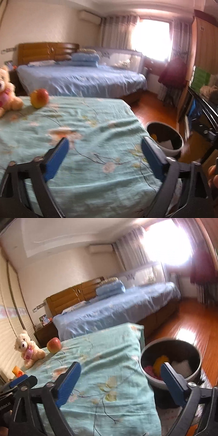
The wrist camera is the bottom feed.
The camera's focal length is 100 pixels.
Find the distance between the surface at 137,281 and the camera. Round it.
2.1m

Tell me how far into the scene the surface at 181,306 sits, measured from the camera. Round it.
1.7m

Where along the depth axis is the surface at 195,299, counting from the camera? Round it.
1.8m

Roughly how far is the surface at 78,270 from the surface at 52,391 in the actual scene? Round it.
3.2m

